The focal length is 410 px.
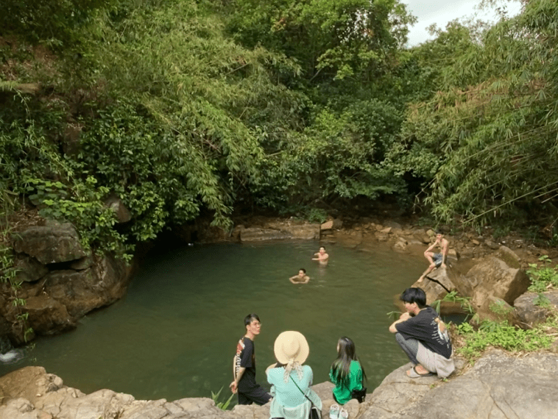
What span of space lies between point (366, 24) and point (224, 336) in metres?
12.5

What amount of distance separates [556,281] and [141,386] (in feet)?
22.1

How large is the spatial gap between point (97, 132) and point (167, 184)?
1933 mm

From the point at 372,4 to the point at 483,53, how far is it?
7.17 metres

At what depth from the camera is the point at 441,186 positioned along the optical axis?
1046 cm

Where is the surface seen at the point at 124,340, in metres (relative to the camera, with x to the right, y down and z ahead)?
(-2.84, 2.41, 7.59)

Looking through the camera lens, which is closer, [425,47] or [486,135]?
[486,135]

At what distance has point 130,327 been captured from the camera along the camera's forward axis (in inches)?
317

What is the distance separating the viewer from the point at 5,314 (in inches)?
280

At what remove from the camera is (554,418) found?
3.57m

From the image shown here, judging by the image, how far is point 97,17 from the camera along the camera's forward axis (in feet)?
31.9

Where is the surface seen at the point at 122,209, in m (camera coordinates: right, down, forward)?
(-3.57, 0.01, 9.40)

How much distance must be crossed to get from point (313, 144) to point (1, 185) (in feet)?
31.5

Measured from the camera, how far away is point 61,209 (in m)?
7.98

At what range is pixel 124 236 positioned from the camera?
364 inches

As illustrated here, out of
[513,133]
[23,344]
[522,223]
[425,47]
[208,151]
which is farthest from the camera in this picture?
[425,47]

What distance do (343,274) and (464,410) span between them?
23.9 ft

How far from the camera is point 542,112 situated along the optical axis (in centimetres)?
802

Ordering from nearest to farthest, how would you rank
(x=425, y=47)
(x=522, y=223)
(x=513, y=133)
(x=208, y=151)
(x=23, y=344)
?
(x=23, y=344) < (x=513, y=133) < (x=208, y=151) < (x=522, y=223) < (x=425, y=47)

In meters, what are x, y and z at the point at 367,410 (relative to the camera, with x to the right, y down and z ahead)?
(0.91, 2.05, 4.21)

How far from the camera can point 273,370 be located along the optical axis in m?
3.76

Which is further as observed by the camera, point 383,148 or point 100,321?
point 383,148

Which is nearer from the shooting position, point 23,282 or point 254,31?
point 23,282
